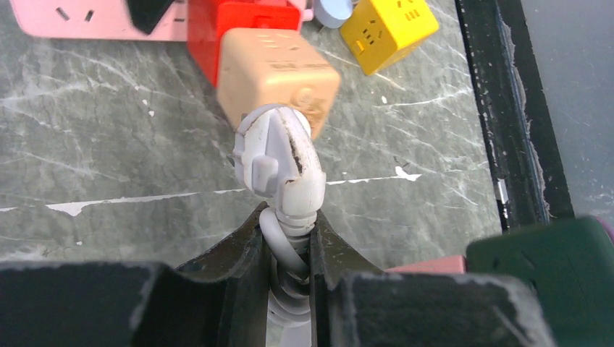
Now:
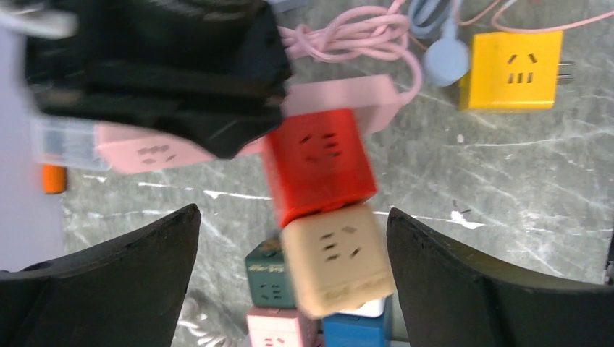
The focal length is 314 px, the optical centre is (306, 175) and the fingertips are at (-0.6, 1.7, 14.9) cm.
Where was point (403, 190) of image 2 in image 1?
[351, 153]
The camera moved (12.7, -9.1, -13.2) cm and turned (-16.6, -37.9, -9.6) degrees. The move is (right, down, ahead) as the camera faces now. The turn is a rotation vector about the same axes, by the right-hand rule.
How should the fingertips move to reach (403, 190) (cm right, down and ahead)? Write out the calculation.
In image 1: (351, 153)
Lens distortion: small
Without the rotation = (351, 153) rotated by (16.6, 37.9, 9.6) degrees = (667, 57)
Shift in x = 667 - 403 = 264 px
Pixels from centre = 667 - 306 = 361 px
Depth = (focal length · move right - pixels from centre · move ahead) / shift = (314 · 12.7 - 361 · (-13.2)) / 264 = (3987.8 - (-4765.2)) / 264 = 8753 / 264 = 33.2 cm
Right of the camera = (x - centre x) · depth / focal length = (403 - 306) · 33.2 / 314 = 10.3 cm
Down from the camera = (y - centre y) · depth / focal length = (190 - 175) · 33.2 / 314 = 1.6 cm
From the fingertips = (right, down, depth) - fingertips = (10.3, 1.6, 33.2) - (-0.6, 1.7, 14.9) = (10.9, -0.1, 18.3) cm
Is that point where the fingertips would close? no
